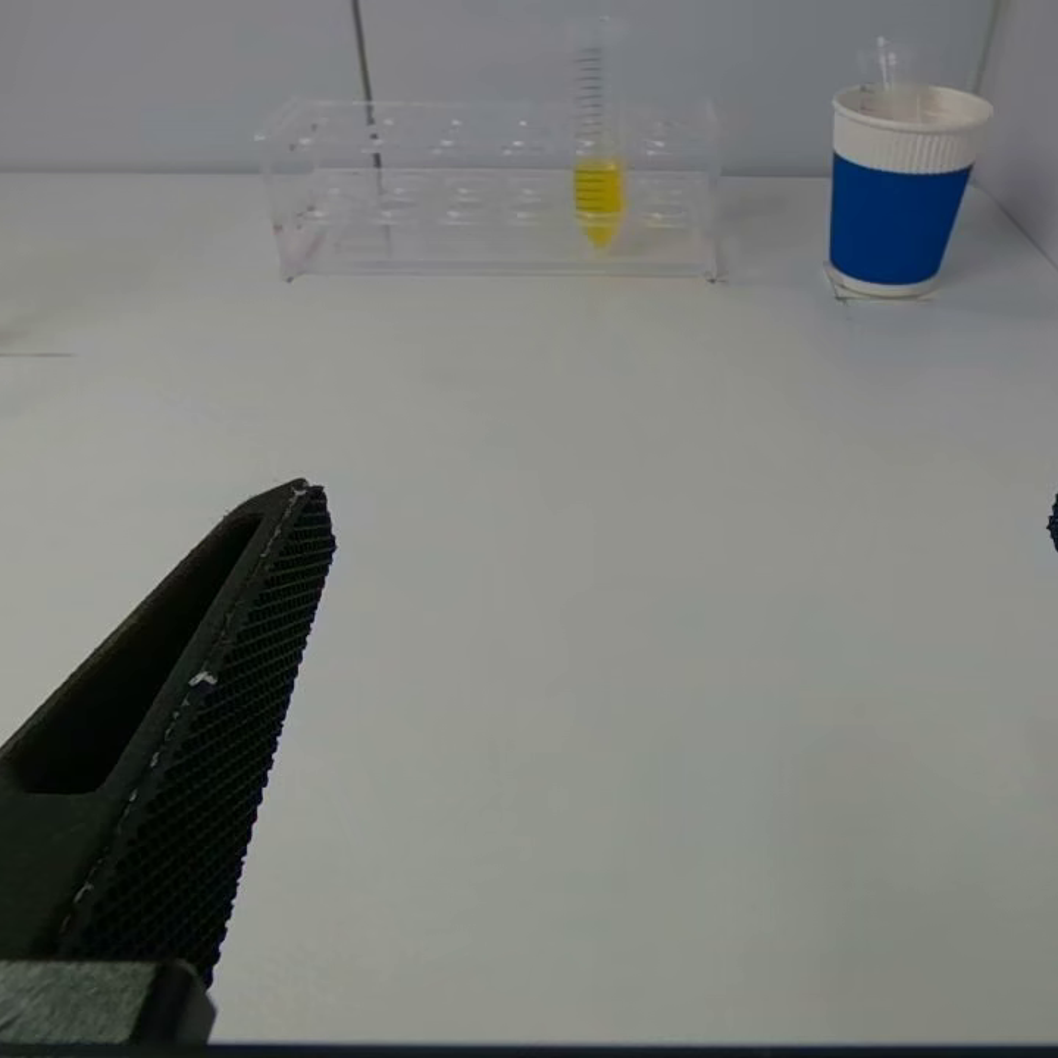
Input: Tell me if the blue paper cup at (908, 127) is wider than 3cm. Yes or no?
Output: Yes.
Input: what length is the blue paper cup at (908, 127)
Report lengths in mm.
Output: About 110mm.
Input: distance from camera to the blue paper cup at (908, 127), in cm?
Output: About 44.1cm.
